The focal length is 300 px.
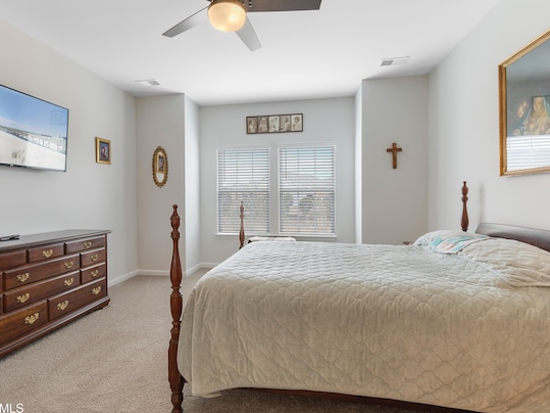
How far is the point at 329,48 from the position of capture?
10.7 ft

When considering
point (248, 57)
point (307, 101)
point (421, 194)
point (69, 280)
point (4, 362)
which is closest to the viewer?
point (4, 362)

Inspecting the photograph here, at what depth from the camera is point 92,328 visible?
2694 mm

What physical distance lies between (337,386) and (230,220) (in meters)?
3.88

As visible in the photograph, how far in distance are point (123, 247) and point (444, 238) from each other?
13.5 feet

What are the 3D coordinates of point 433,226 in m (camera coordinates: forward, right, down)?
(3.98, 2.03, 0.26)

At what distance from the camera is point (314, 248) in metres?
2.62

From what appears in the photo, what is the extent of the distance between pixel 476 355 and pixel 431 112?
135 inches

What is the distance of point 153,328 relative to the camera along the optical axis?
2.73 meters

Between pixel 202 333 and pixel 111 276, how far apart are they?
10.4 feet

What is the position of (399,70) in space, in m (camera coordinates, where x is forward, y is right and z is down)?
(3.89, 1.56, -1.72)

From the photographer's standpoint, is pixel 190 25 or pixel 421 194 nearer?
pixel 190 25

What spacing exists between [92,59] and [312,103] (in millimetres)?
3148

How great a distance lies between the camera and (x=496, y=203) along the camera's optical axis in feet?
8.81

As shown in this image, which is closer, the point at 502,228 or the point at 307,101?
the point at 502,228

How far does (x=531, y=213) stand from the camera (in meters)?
2.27

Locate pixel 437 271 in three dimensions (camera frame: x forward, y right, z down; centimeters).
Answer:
(184, 97, 39)

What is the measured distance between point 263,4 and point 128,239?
12.2ft

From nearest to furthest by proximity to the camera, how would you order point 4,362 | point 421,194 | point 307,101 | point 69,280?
1. point 4,362
2. point 69,280
3. point 421,194
4. point 307,101

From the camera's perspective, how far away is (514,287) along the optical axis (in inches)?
59.9

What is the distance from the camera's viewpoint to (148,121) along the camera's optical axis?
4.62m

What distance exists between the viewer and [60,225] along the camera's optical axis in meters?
3.21

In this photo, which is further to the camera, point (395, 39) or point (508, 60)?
point (395, 39)
